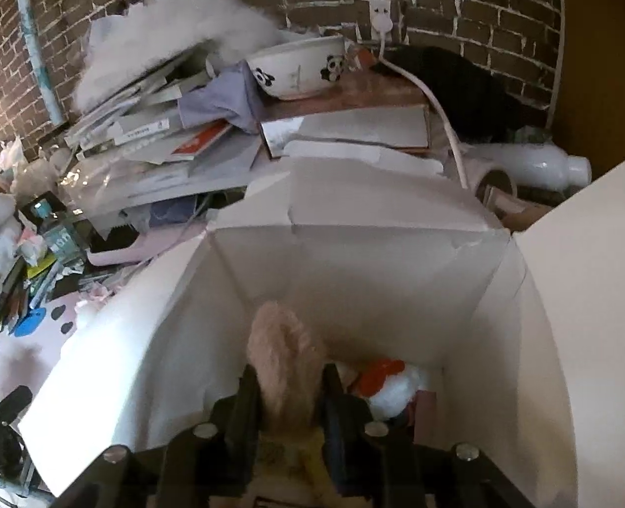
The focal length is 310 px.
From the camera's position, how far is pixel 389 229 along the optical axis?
132 millimetres

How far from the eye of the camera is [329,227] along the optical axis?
13.7 centimetres

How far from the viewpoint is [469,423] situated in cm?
13.8

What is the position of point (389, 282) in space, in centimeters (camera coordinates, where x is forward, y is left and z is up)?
(15.2, -4.0, -1.4)

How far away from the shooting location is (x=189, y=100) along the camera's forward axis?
317 mm

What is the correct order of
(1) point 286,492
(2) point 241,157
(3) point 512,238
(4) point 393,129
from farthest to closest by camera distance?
(2) point 241,157
(4) point 393,129
(1) point 286,492
(3) point 512,238

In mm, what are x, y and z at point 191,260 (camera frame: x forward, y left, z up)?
(135, 57, -2)

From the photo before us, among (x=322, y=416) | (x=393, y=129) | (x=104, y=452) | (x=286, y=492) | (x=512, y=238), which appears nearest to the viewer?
(x=104, y=452)

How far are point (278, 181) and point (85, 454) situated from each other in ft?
0.55

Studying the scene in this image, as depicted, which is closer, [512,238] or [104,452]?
[104,452]

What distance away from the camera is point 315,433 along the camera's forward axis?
0.10 meters

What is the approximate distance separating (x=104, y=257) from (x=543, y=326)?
1.438 ft

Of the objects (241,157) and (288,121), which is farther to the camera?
(241,157)

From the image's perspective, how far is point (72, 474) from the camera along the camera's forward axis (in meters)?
0.06

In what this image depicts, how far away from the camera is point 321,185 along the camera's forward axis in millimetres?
161

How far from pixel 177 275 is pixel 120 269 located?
0.916 feet

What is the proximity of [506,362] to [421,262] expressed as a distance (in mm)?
65

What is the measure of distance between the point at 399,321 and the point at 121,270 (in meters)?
0.34

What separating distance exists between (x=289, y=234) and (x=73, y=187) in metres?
0.45

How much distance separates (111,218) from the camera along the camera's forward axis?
1.090ft

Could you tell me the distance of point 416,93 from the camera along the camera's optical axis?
0.846 ft

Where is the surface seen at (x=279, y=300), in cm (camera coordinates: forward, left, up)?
(17.2, 1.9, -2.7)

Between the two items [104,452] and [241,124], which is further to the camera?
[241,124]
